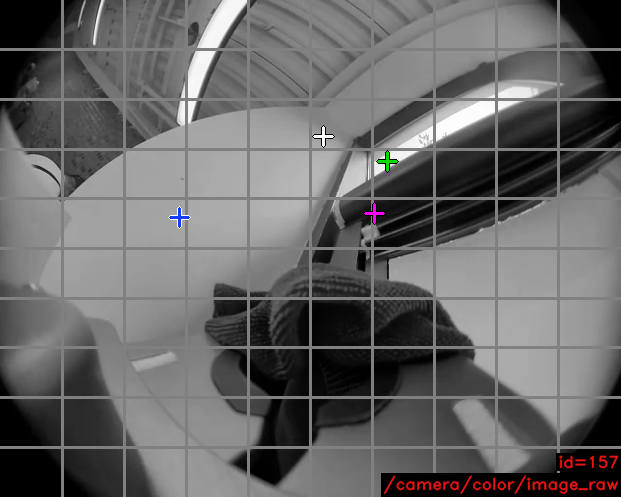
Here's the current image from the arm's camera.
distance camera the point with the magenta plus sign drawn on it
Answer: roughly 15.9 cm
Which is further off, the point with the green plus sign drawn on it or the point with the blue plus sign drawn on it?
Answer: the point with the green plus sign drawn on it
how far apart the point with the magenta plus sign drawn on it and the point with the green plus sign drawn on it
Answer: roughly 79.0 cm
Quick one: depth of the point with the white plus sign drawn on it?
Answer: roughly 47.1 cm
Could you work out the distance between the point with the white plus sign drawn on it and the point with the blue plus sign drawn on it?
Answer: roughly 54.4 cm
